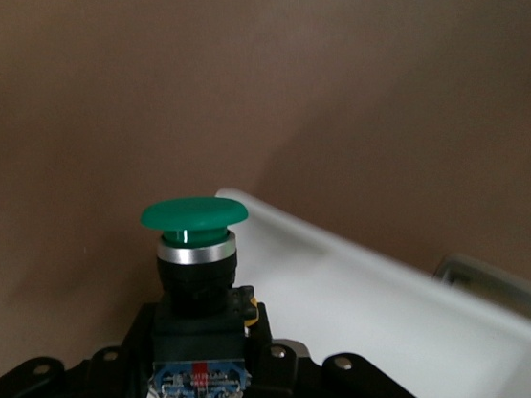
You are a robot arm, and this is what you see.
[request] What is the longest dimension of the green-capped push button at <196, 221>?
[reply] 3.4 centimetres
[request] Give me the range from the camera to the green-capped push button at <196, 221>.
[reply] 12.6 centimetres
